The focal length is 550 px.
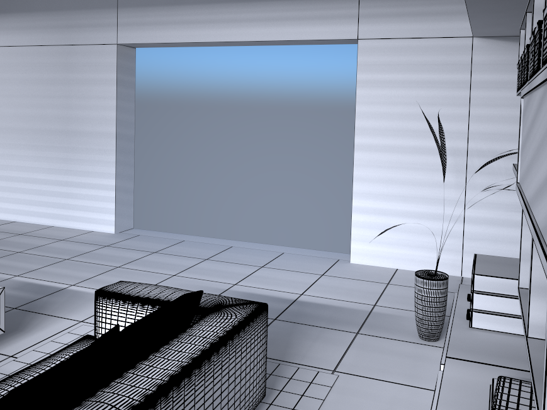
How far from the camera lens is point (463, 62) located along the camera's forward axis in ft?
16.3

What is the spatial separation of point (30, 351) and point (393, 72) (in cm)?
379

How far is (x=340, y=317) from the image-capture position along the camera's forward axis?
164 inches

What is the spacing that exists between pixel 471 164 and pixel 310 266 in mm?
1797

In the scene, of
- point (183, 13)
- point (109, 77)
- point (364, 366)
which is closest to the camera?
point (364, 366)

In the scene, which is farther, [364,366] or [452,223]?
[452,223]

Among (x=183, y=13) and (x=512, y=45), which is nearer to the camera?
(x=512, y=45)

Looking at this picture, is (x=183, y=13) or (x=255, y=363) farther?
(x=183, y=13)

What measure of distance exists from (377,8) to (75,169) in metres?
4.02

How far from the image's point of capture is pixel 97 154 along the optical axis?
21.6ft

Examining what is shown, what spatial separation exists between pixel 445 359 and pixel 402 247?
119 inches

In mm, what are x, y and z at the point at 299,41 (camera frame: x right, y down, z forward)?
(267, -1686, 5605)

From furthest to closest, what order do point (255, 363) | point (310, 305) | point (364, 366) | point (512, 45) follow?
1. point (512, 45)
2. point (310, 305)
3. point (364, 366)
4. point (255, 363)

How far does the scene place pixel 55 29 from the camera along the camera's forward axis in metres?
6.58

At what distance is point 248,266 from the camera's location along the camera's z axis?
5424mm

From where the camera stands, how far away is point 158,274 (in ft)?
16.8

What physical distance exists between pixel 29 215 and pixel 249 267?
3361mm

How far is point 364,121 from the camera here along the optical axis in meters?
5.38

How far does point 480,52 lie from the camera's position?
16.0ft

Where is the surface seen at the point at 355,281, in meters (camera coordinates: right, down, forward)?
(0.73, 0.67, 5.05)

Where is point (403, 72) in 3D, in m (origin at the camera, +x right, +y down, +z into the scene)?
(1.24, -1.26, 5.17)

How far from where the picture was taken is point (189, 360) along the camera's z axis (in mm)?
2162

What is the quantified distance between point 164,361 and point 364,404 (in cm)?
128
